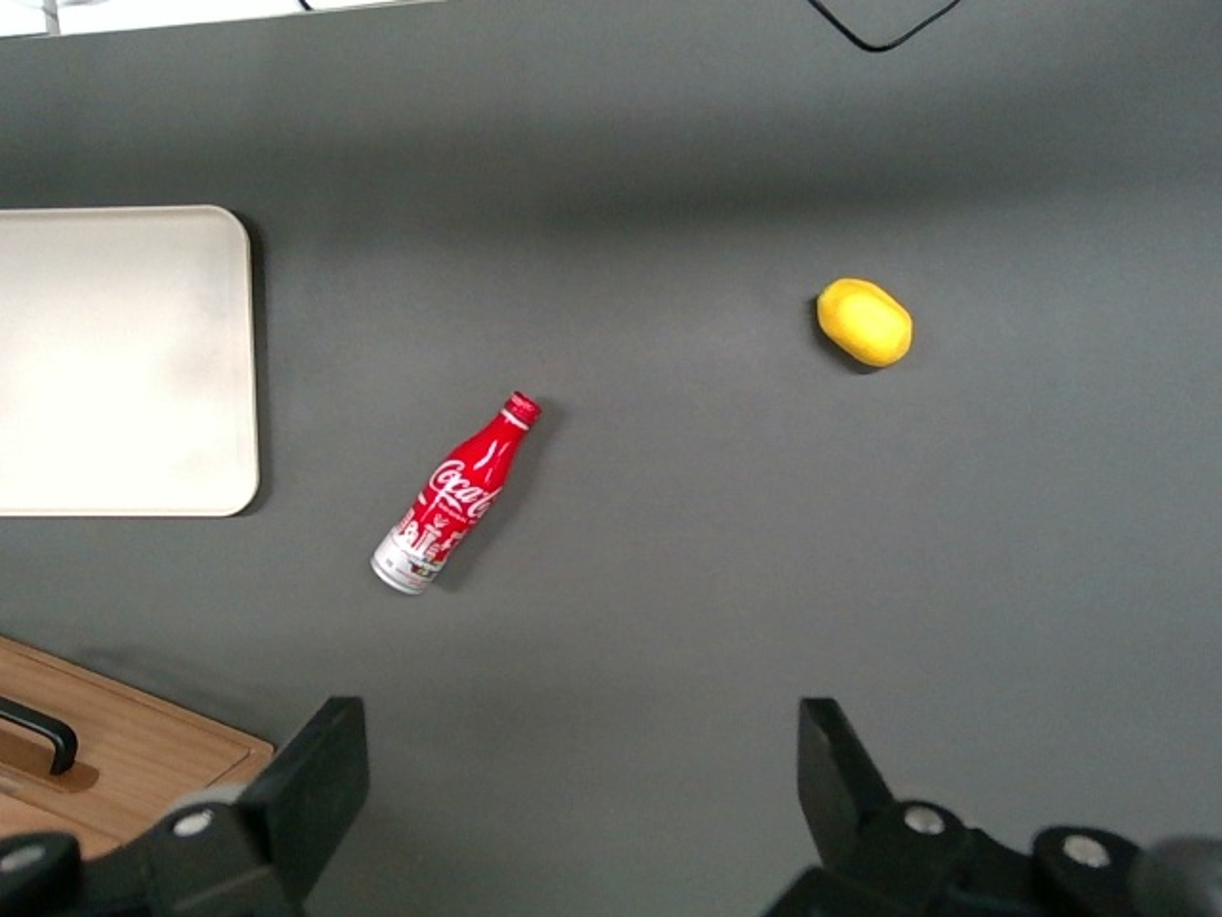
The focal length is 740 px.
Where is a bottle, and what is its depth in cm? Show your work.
Pixel: (464, 486)
Endpoints: (390, 585), (528, 400)
Size in the image = √((528 - 390)² + (585 - 400)²) = 231 px
Actual size ≈ 19.4 cm
Distance from the camera = focal length × actual size / size in the image = 740 × 19.4 / 231 = 62.1 cm
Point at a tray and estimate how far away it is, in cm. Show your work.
Pixel: (125, 300)
Endpoints: (128, 209), (128, 514)
Size in the image = 514 - 209 = 305 px
Actual size ≈ 26.7 cm
Distance from the camera = focal length × actual size / size in the image = 740 × 26.7 / 305 = 64.8 cm
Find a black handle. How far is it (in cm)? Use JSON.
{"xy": [48, 726], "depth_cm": 54.7}
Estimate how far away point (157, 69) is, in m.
0.621
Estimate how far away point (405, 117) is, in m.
0.616
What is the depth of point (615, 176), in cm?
61.3
